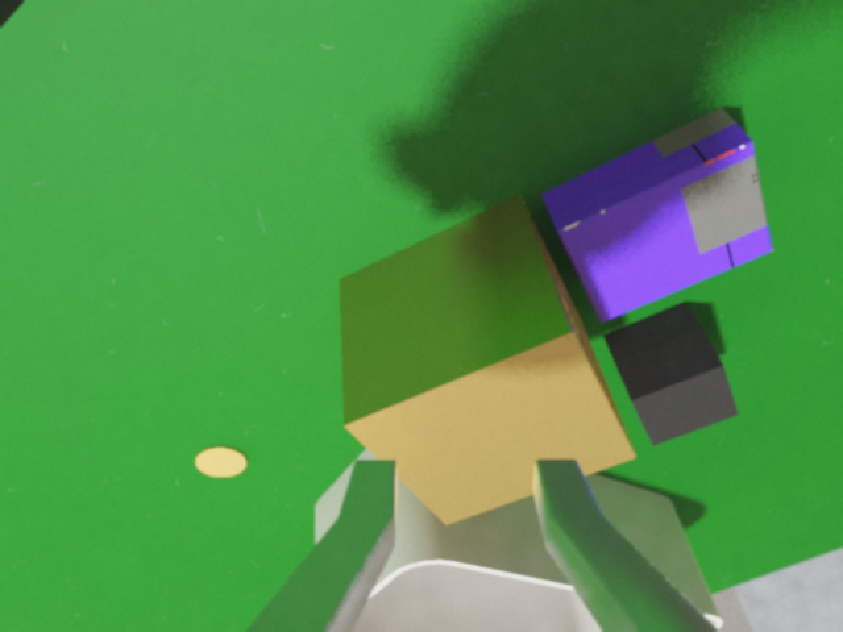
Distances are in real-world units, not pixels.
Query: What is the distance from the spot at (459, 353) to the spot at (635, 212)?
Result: approx. 76 millimetres
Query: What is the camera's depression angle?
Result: approx. 46 deg
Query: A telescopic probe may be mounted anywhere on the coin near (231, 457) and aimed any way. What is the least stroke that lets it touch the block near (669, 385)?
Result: approx. 177 millimetres
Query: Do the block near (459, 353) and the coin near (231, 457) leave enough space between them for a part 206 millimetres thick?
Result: no
